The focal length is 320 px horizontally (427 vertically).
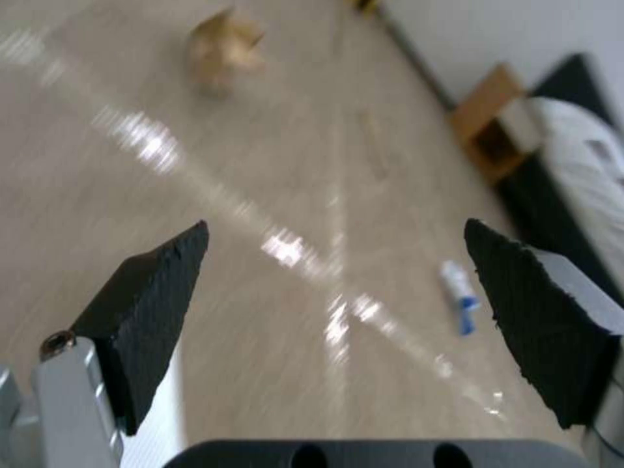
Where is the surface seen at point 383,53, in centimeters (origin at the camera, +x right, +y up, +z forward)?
(42.8, 80.8, 187.0)

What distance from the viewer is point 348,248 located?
26.53 inches

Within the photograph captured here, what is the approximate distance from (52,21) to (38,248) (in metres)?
0.266

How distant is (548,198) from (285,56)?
1831 mm

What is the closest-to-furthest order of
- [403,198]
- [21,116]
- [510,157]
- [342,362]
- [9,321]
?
[9,321]
[21,116]
[342,362]
[403,198]
[510,157]

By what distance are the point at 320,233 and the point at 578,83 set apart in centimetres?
262.1

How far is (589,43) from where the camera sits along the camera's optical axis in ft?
7.092

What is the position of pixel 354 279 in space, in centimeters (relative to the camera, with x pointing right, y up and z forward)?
(8.6, -6.8, 63.7)

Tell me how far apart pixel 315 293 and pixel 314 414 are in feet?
0.507

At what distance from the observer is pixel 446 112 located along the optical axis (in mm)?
2276

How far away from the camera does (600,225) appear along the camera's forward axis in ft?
5.343

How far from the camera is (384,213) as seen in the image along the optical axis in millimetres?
882

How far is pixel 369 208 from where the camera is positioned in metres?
0.826

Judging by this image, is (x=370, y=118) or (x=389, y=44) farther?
(x=389, y=44)

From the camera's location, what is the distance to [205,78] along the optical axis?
0.552 metres

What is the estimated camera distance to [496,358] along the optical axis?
0.978 m

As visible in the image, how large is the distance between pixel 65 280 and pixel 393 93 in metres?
1.535

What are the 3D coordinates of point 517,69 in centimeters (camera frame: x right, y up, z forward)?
(148.9, 89.3, 227.2)

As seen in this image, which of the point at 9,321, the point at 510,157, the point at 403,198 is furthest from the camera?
the point at 510,157

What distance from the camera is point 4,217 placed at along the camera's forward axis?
293mm

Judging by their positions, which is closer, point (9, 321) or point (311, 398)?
point (9, 321)

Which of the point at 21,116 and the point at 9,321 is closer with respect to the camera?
the point at 9,321

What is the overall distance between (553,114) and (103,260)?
2.572 metres
